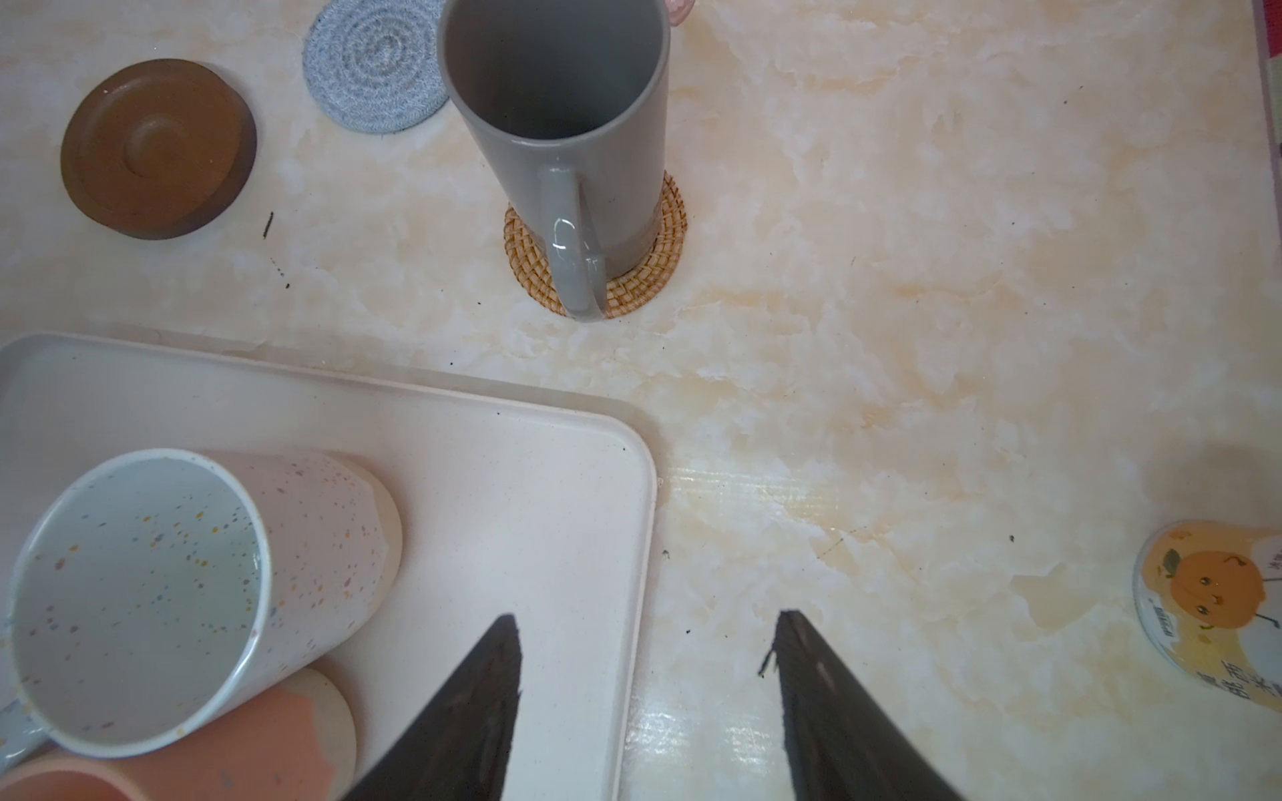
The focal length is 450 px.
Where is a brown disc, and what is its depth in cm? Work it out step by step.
Position in the image: (162, 135)
Edges: (118, 230), (200, 65)
Apparent size = sqrt((200 - 118)^2 + (230 - 65)^2) = 184 px
Real size: about 10.8 cm
Distance from the camera = focal length * real size / apparent size = 450 * 10.8 / 184 = 26.4 cm
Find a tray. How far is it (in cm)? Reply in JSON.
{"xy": [523, 488], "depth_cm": 24.4}
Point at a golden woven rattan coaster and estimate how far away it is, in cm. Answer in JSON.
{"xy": [638, 285], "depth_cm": 26.0}
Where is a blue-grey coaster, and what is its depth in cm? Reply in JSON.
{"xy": [371, 71], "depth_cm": 28.5}
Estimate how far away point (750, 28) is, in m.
0.293
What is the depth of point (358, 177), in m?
0.280
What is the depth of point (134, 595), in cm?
17.8
